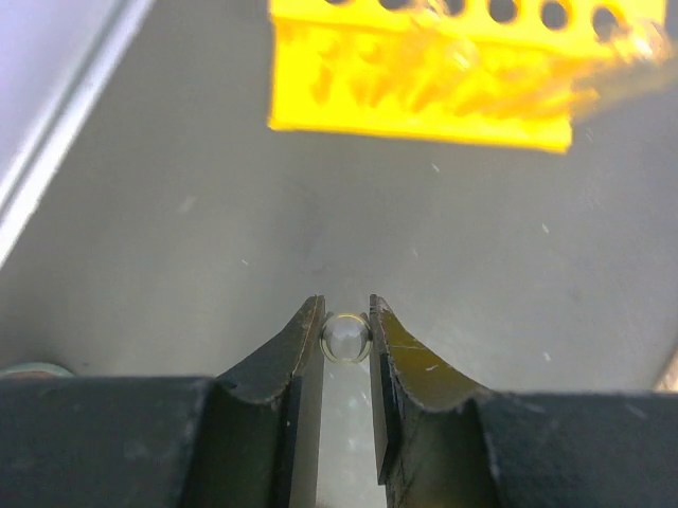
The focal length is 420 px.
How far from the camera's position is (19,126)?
29.8cm

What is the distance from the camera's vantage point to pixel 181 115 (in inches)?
11.98

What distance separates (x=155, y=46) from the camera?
0.985ft

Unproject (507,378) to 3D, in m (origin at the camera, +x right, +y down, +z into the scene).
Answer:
(0.136, 0.103, 0.342)

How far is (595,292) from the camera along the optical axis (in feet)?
1.14

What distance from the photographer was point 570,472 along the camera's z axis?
29mm

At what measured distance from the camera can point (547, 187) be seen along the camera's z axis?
1.111 ft

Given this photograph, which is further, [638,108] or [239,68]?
[638,108]

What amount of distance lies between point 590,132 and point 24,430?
40.2 centimetres

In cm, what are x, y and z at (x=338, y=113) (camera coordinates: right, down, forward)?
(-0.4, -10.4, 30.4)

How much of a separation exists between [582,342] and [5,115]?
47.9 centimetres

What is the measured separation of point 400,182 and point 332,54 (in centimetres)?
10.6

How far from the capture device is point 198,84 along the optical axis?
30.5 cm

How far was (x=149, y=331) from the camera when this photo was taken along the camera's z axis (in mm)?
308

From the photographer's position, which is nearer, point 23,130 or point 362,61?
point 362,61

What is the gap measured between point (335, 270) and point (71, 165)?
0.680 ft

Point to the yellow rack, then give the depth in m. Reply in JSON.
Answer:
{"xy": [413, 101], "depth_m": 0.302}

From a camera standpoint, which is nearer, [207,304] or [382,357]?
[382,357]

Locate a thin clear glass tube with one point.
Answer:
[346,339]
